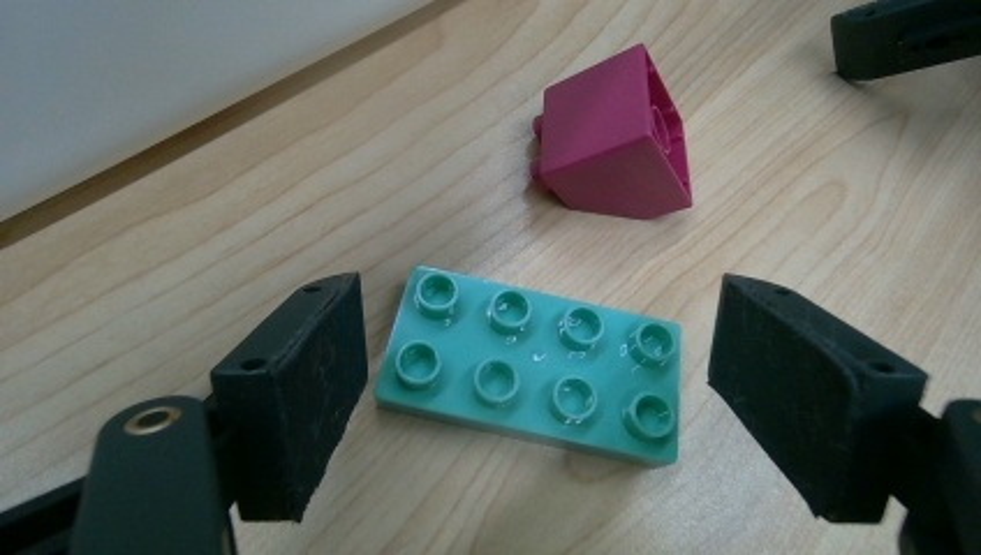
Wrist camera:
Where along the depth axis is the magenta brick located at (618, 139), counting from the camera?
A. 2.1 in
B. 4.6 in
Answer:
B.
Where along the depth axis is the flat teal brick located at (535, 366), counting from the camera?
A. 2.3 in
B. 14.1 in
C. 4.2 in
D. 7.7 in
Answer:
C.
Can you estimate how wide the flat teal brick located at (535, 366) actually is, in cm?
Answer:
3.0 cm
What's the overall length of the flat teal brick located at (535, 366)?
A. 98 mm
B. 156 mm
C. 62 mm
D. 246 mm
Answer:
C.
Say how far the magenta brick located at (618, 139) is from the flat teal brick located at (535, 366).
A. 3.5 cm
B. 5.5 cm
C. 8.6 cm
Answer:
B.
